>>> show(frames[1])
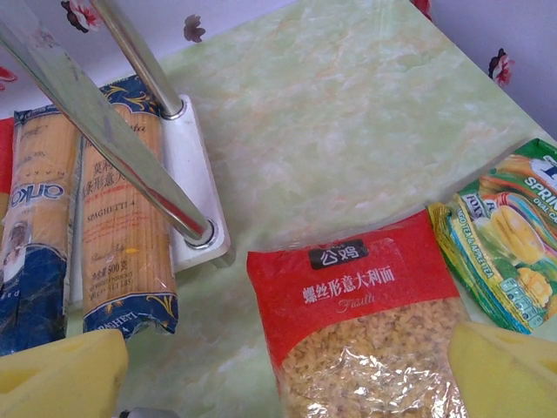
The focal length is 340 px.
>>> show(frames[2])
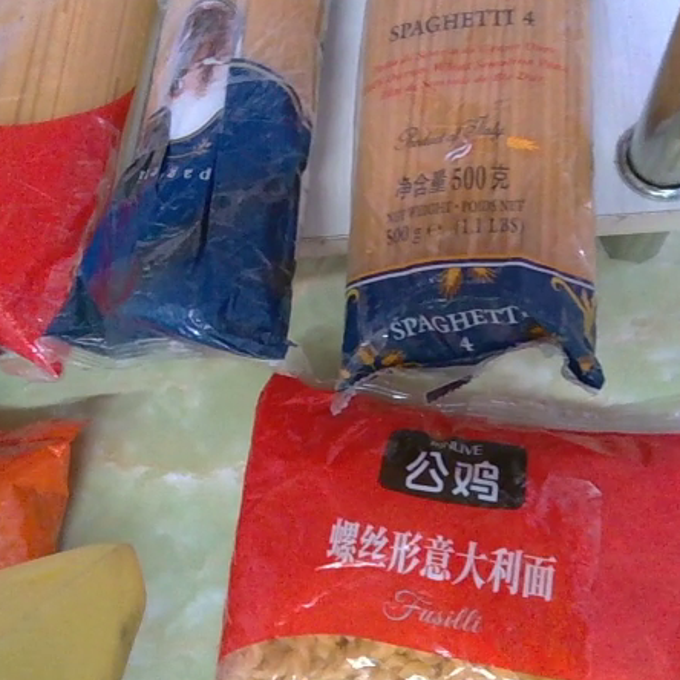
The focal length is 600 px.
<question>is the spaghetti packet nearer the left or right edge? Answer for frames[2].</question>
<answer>right</answer>
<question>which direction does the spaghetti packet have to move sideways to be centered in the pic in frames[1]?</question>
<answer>right</answer>
